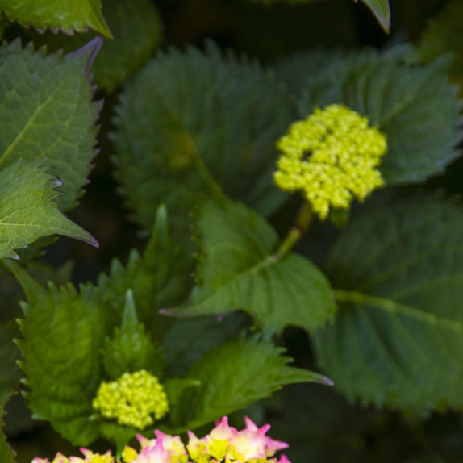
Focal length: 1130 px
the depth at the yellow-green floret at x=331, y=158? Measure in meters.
I'd say 0.486 m.
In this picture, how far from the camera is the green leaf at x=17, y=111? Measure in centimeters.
The depth is 45.5 cm.
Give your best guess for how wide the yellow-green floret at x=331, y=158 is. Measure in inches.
The yellow-green floret at x=331, y=158: about 2.0 in.
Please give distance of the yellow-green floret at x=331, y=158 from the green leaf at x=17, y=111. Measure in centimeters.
Roughly 13.5 cm in a straight line.
